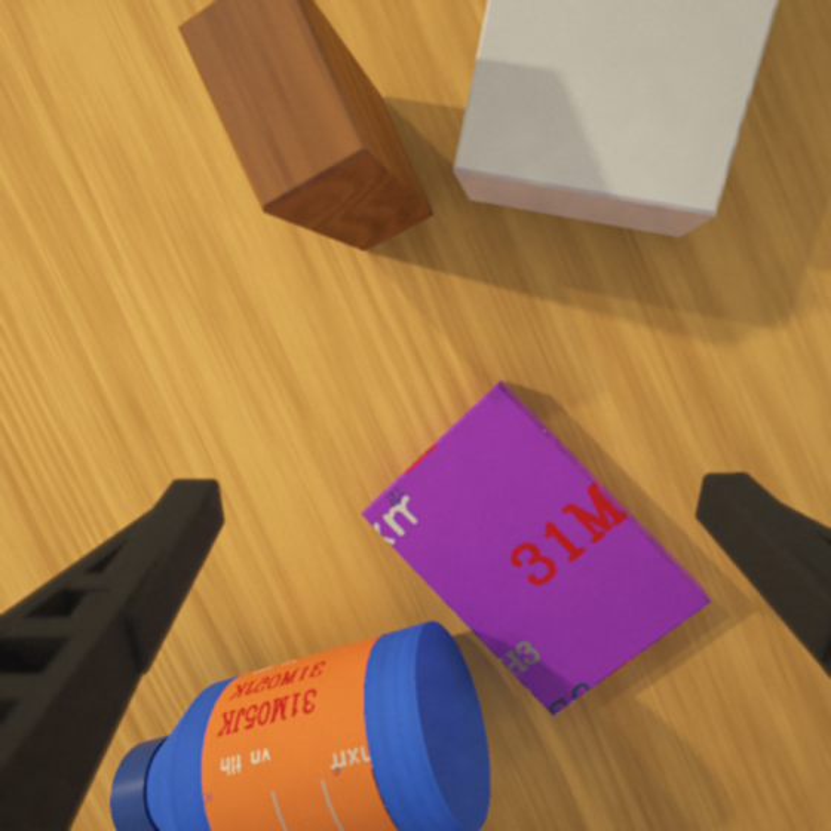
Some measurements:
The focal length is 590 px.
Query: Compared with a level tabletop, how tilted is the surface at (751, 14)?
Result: 0 deg
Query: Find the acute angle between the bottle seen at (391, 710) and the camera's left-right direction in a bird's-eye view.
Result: 23 deg
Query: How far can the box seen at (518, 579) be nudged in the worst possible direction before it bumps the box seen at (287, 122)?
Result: 5.2 centimetres
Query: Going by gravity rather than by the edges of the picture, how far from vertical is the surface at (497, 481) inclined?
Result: 90 deg
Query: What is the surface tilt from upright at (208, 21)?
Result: 90 deg
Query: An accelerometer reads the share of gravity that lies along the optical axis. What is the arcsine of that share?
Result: 75 deg
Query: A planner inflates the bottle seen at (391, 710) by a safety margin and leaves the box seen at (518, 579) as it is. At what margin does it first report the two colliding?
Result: 0.6 centimetres
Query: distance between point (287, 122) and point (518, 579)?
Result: 13.3 centimetres
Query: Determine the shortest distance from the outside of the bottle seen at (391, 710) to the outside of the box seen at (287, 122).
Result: 11.0 centimetres
